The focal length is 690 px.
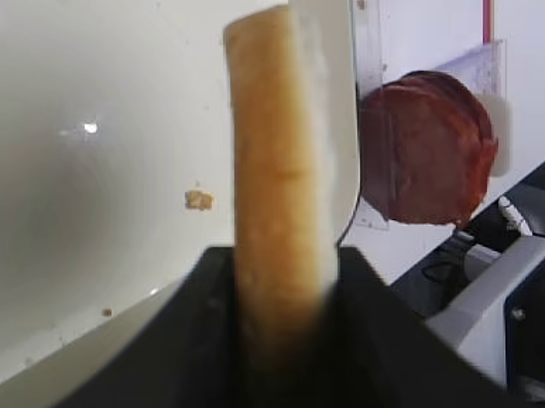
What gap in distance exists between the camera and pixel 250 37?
0.350 ft

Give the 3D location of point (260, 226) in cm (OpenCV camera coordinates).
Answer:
(-0.2, 0.3, 10.0)

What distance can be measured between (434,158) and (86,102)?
0.457 ft

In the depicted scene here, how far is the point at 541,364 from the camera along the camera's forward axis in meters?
0.429

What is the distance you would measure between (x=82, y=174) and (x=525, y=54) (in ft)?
1.155

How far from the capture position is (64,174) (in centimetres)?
20.5

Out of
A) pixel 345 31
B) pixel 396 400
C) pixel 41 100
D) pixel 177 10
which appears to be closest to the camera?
pixel 396 400

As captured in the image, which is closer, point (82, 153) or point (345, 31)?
point (82, 153)

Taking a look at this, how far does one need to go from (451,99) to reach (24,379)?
186 millimetres

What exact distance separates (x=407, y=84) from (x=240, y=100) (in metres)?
0.195

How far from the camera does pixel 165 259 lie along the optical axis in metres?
0.244

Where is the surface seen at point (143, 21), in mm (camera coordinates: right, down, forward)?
(-41, -58, 215)

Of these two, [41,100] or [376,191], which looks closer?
[41,100]

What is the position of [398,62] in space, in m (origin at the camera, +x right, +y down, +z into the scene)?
(0.063, -0.070, 0.340)

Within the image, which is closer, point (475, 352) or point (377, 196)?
point (377, 196)

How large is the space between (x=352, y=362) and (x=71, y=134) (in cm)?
13.8

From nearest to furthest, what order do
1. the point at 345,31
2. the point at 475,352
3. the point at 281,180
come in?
the point at 281,180 < the point at 345,31 < the point at 475,352

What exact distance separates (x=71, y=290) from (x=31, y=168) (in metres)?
0.041

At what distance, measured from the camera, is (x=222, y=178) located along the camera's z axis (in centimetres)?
25.7

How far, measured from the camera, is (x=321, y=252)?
0.102m

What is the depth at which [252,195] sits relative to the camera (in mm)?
101

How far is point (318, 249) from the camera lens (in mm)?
102

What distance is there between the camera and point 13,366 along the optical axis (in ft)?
0.675
